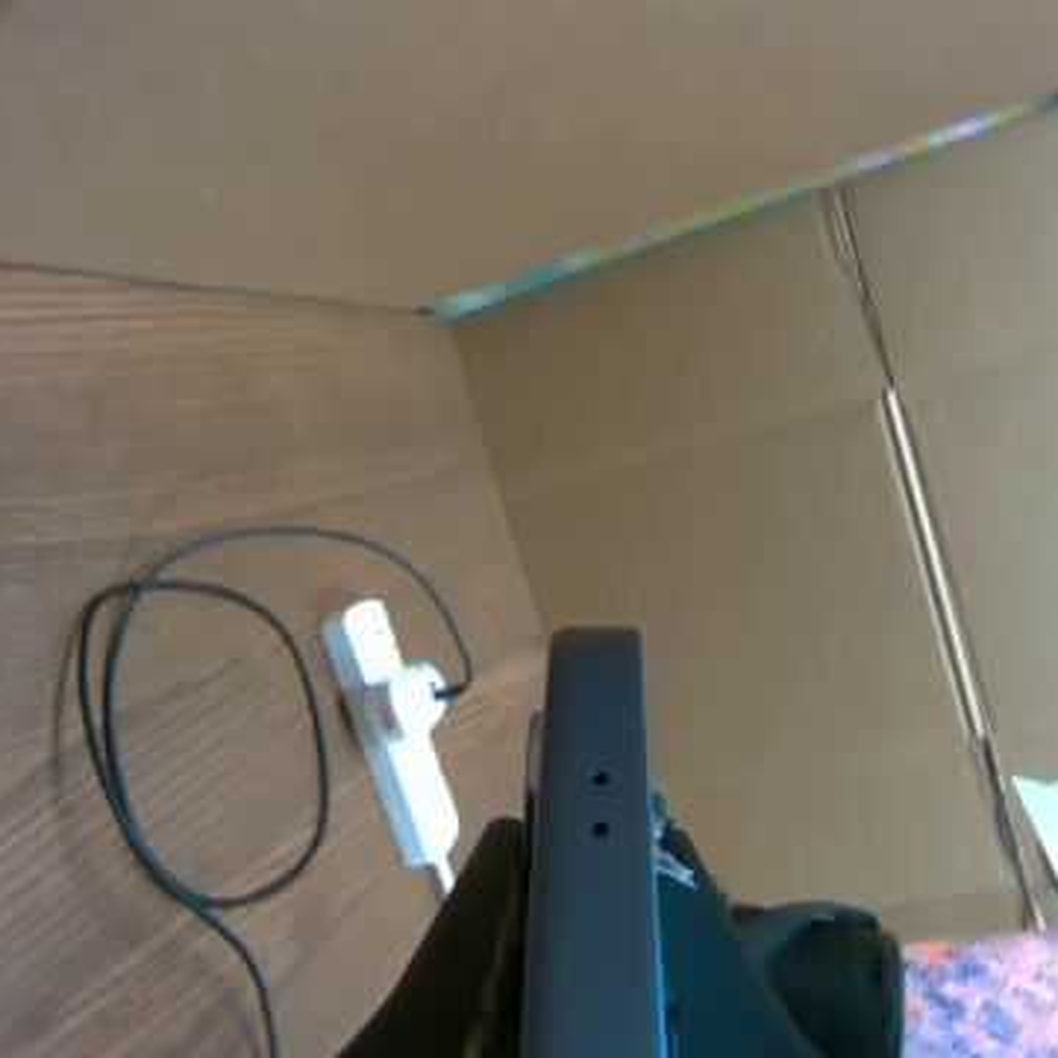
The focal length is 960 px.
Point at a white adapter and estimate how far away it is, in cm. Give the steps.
Location: (386, 689)
Endpoints: (361, 601), (449, 847)
Size in the image = √((449 - 361)² + (847 - 601)²) = 261 px
Real size ≈ 20.8 cm
Depth = focal length · real size / size in the image = 960 · 20.8 / 261 = 76.5 cm
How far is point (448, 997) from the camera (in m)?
0.06
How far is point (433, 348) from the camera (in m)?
1.04
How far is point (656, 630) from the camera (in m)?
1.08
